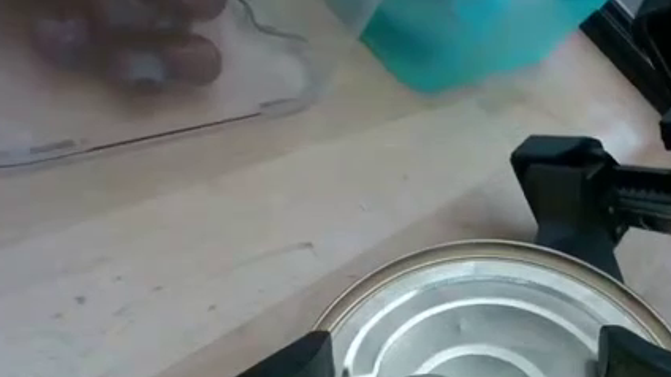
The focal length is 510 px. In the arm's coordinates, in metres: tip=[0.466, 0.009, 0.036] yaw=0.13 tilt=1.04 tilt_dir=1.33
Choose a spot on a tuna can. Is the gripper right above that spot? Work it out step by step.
Tuna can: at (481, 314)
Where the gripper would land: (452, 354)
Offset right in the image ≈ 0.005 m
Offset up in the image ≈ 0.009 m
Image right, in the arm's axes = (cos(yaw), sin(yaw)) = (cos(0.13), sin(0.13)) = (0.992, 0.130)
Image up, in the arm's axes = (-sin(yaw), cos(yaw)) = (-0.130, 0.992)
Move = offset right × image right + offset up × image up = 0.005 × (0.992, 0.130) + 0.009 × (-0.130, 0.992) = (0.004, 0.010) m
Goal = tip + move = (0.466, 0.009) + (0.004, 0.010) = (0.470, 0.019) m
Length of the move = √(0.004² + 0.010²) = 0.011 m
Lined up (within 0.02 m)? 0.011 < 0.02, so yes
